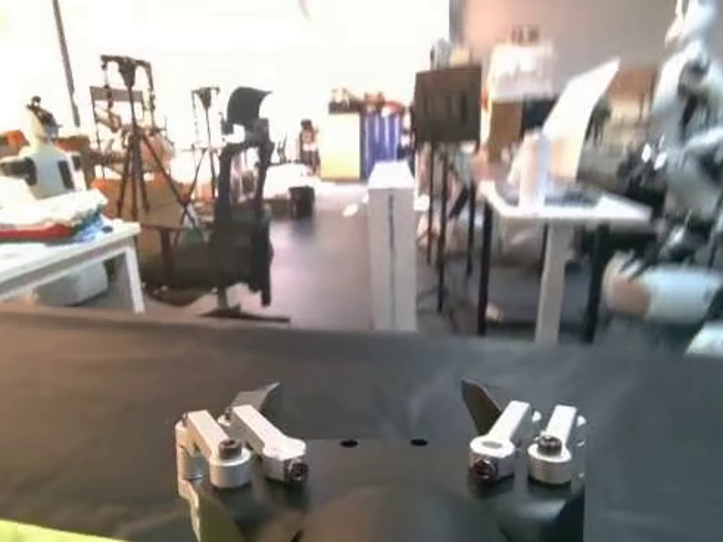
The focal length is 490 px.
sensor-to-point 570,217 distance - 4.0 ft
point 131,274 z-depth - 4.2 ft
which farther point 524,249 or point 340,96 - point 340,96
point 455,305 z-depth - 8.9 ft
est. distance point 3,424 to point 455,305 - 8.0 ft
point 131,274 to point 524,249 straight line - 9.3 ft
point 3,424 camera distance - 1.4 ft
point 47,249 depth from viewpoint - 3.4 ft
